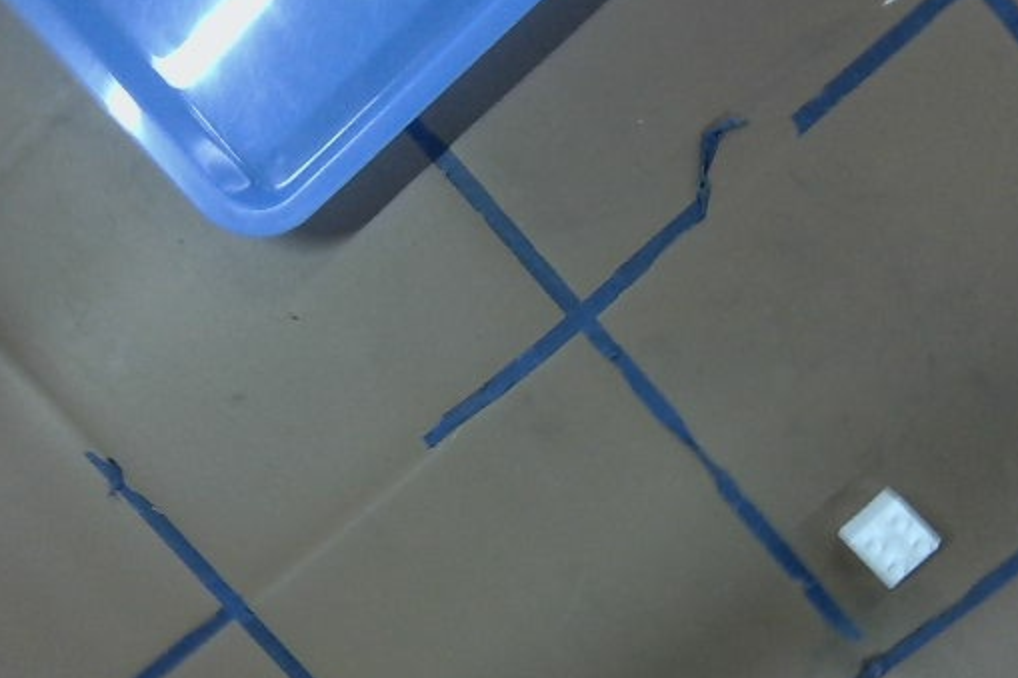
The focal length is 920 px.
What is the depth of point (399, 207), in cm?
45.4
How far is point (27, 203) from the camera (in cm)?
46.5
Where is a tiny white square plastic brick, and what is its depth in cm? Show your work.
Location: (893, 541)
Edge pixels: (862, 508), (917, 566)
Size in pixels = √((917 − 862)² + (566 − 508)²) = 80 px
True size ≈ 3.8 cm
Depth = focal length × true size / size in pixels = 920 × 3.8 / 80 = 43.7 cm
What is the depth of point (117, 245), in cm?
46.6
